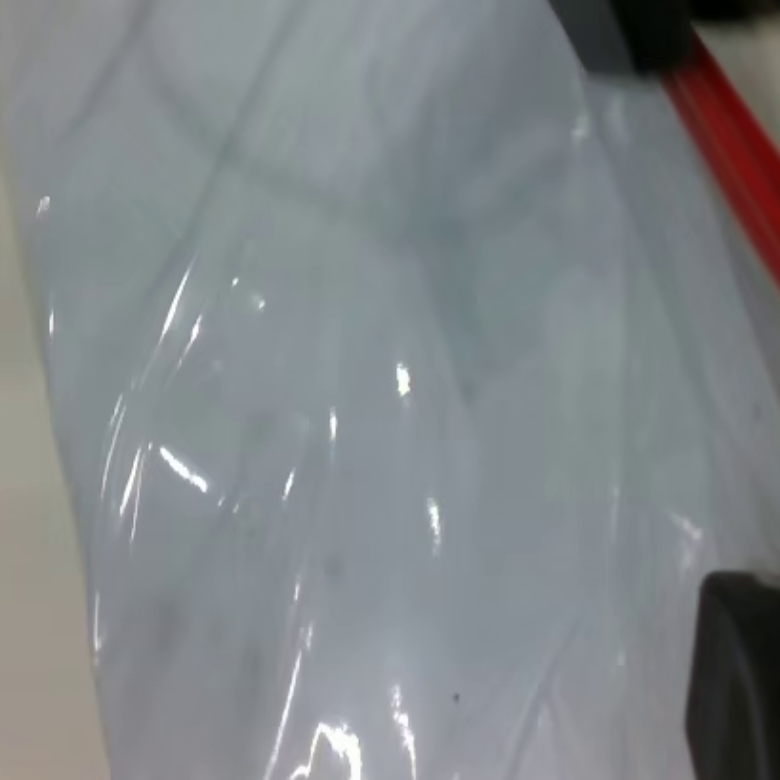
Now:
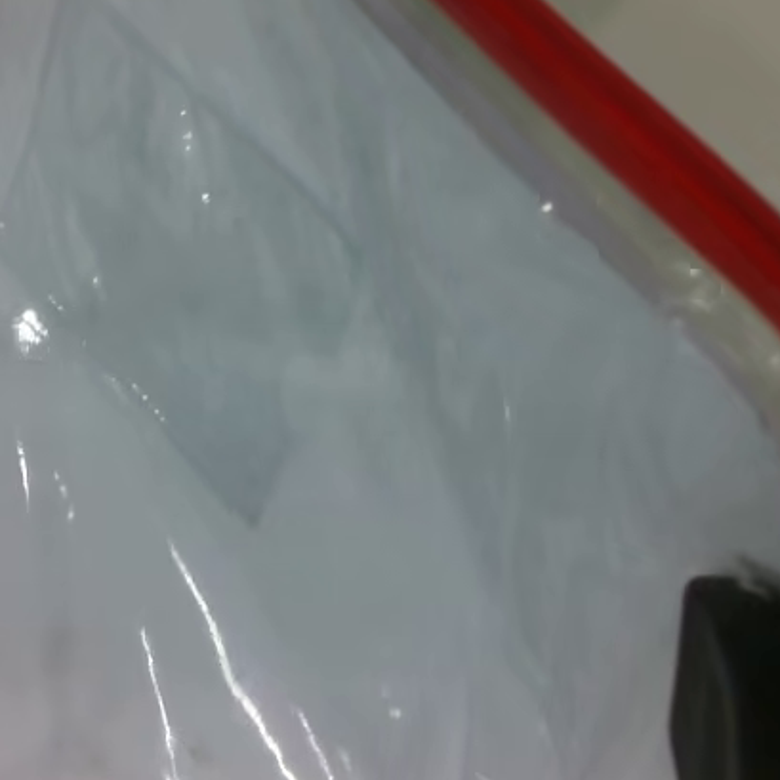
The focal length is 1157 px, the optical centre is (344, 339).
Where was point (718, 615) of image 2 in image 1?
on the gripper
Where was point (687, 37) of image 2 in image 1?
out of view
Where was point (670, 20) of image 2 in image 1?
out of view
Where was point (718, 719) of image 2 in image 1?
on the gripper
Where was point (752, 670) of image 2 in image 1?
on the gripper
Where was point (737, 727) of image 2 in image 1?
on the gripper
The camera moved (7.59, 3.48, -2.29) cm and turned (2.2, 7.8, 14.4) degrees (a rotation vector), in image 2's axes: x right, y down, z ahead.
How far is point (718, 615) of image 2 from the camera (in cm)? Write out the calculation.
Match in image 1: it moves with the camera, so can't triangulate
Depth ≈ 11.3 cm
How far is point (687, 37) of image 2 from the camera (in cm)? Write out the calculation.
Match in image 1: out of view, so can't triangulate
Depth ≈ 24.6 cm
